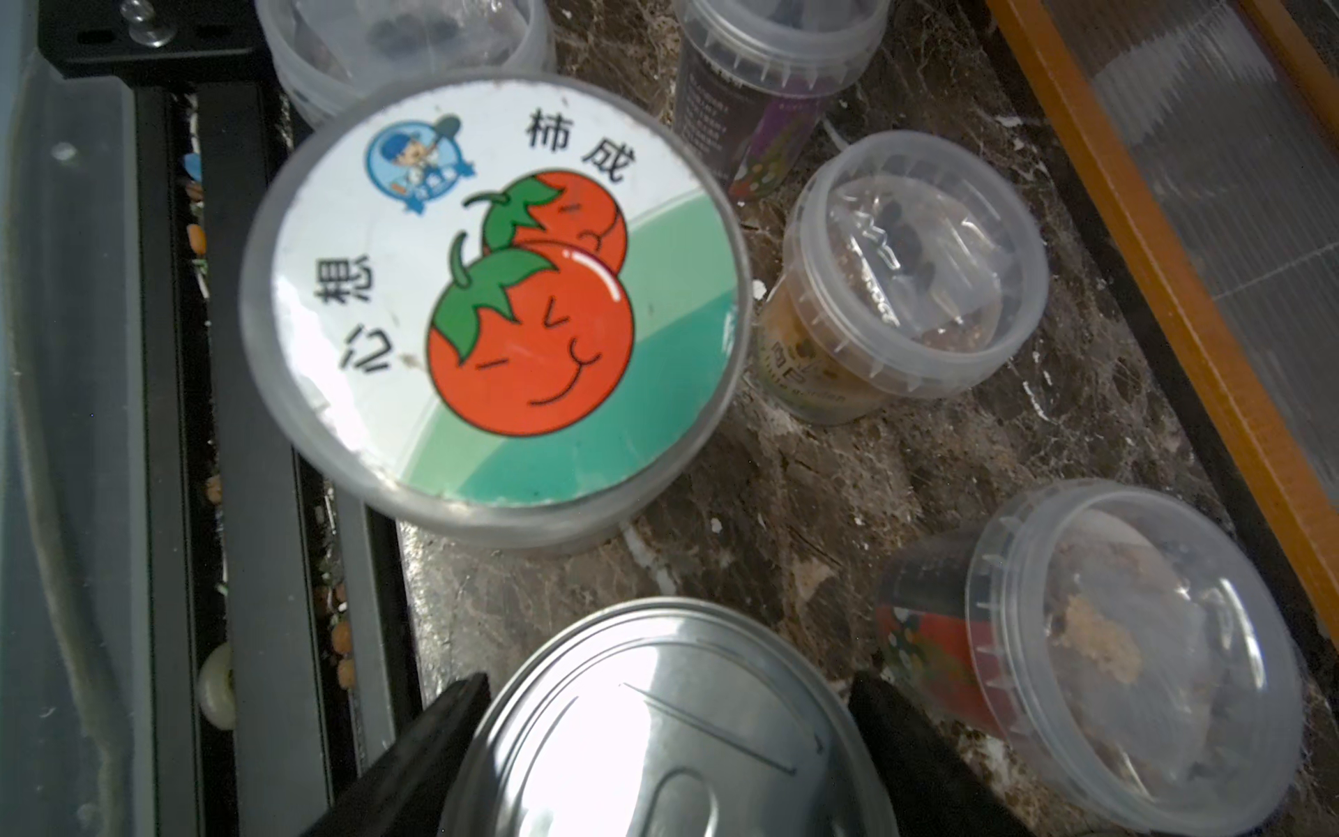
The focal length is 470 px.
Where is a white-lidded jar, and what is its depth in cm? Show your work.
Pixel: (904, 306)
Edge pixels: (784, 251), (1033, 329)
Apparent size = sqrt((1033 - 784)^2 + (329 - 251)^2) = 261 px
Real size ≈ 6.6 cm
Distance from the camera = focal length * real size / apparent size = 470 * 6.6 / 261 = 11.9 cm
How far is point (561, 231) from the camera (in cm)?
8.1
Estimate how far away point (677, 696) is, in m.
0.085
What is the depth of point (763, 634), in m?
0.090
